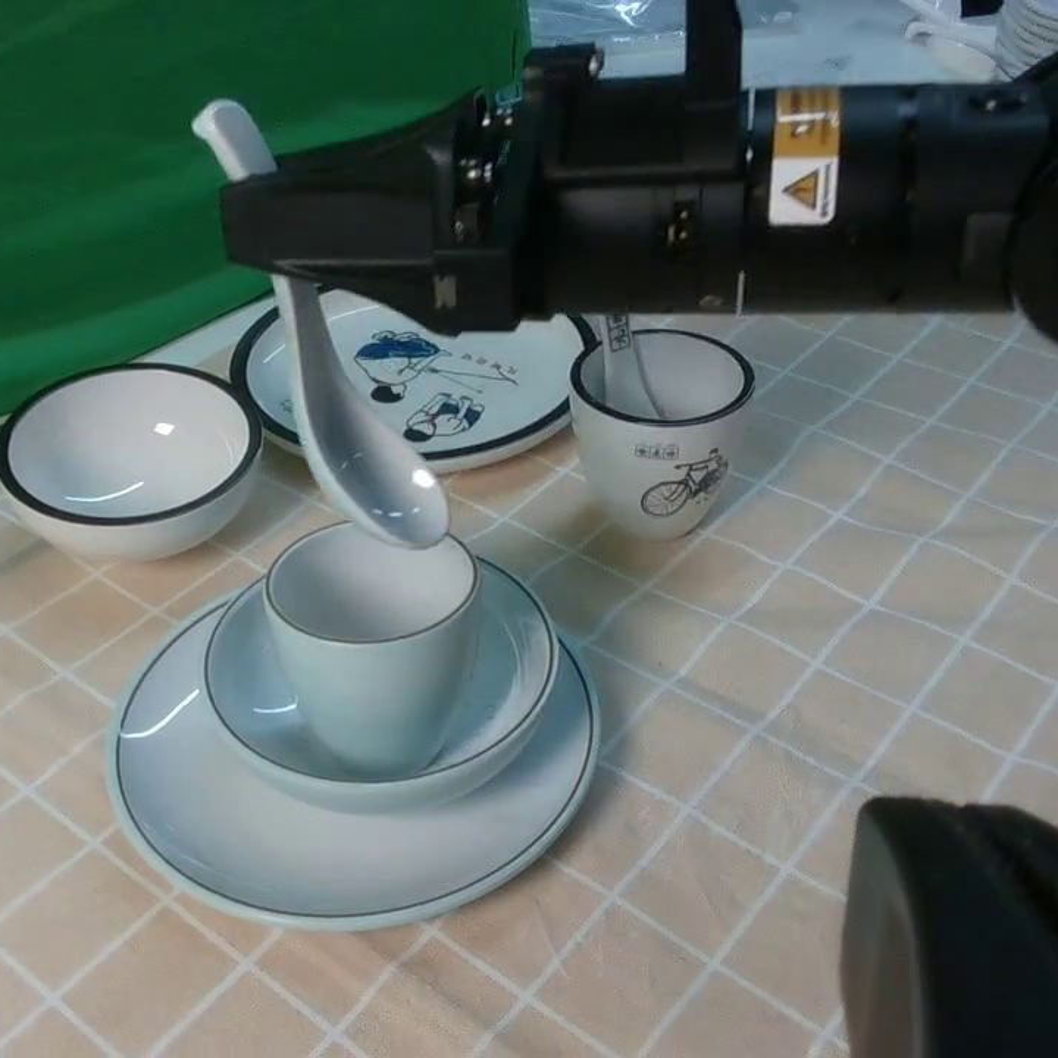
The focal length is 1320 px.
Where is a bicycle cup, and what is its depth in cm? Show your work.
Location: (661, 441)
Edges: (571, 414), (741, 451)
Size in pixels = √((741 − 571)² + (451 − 414)²) = 174 px
Real size ≈ 7.2 cm
Distance = focal length × real size / size in pixels = 1320 × 7.2 / 174 = 54.6 cm
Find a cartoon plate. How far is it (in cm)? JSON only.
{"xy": [420, 391], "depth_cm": 69.0}
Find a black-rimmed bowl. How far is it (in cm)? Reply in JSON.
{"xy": [125, 454], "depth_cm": 61.2}
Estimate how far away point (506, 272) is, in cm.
32.7
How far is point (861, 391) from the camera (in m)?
0.686
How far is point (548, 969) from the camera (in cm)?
42.9
